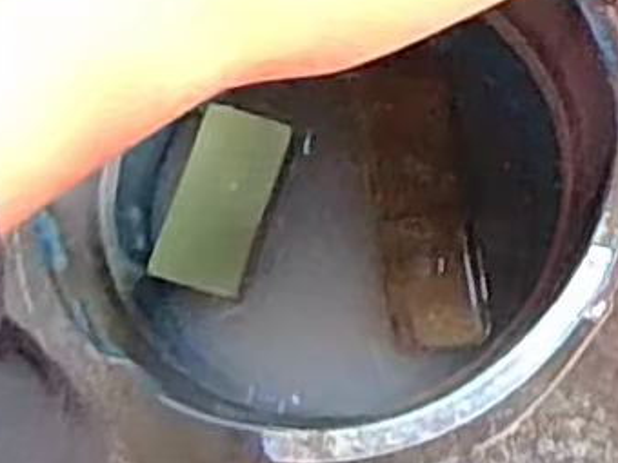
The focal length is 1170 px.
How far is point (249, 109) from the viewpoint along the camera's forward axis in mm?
626

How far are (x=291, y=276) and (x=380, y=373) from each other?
0.229 ft

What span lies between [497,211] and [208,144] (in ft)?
0.513

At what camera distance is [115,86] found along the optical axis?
13.03 inches

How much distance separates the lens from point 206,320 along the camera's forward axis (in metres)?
0.611

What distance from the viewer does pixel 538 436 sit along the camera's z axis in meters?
0.674

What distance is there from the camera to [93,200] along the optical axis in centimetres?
54.1

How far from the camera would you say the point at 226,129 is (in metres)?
0.626

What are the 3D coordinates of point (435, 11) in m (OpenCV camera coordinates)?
(0.039, -0.069, 0.360)

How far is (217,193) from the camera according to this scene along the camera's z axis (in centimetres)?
62.4

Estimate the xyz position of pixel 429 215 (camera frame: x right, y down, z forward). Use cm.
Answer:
(6.5, -0.9, 62.2)

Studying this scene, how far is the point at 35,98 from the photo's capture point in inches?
12.43

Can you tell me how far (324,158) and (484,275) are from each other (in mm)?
106

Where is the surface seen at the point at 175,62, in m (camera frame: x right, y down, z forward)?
(-0.037, -0.048, 0.338)

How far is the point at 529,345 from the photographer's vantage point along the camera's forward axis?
1.542 feet
